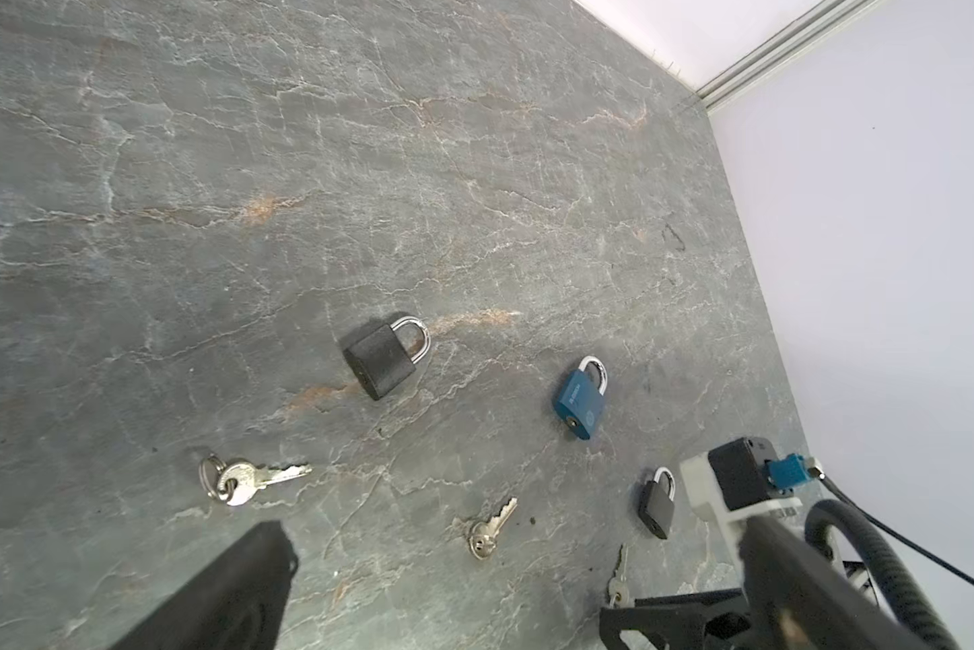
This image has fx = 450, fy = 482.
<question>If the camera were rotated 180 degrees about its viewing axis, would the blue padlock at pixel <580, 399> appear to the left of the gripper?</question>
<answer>yes</answer>
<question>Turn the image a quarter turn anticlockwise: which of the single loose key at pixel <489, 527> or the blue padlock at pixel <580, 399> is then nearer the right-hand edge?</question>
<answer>the single loose key</answer>
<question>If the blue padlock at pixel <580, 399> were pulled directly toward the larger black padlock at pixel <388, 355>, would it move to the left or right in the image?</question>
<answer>left</answer>
